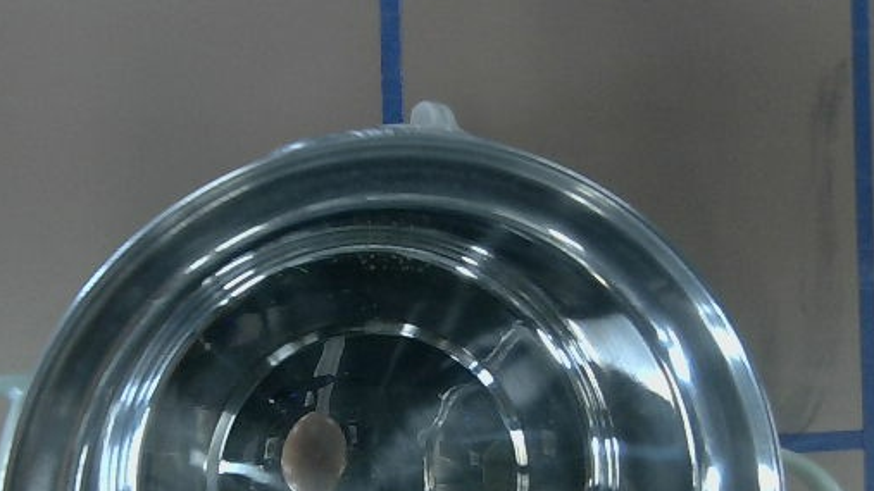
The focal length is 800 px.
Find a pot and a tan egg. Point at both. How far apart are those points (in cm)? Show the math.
Pot: at (535, 391), depth ≈ 32.2 cm
Tan egg: at (312, 457), depth ≈ 32.6 cm
Offset in the image plane ≈ 9.4 cm
Depth offset = 32.6 - 32.2 = 0.4 cm
Distance = √(offset in the image plane² + depth offset²) = √(9.4² + 0.4²) = 9.4 cm
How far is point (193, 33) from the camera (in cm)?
35.5
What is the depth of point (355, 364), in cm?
32.5
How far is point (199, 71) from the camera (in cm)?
35.6
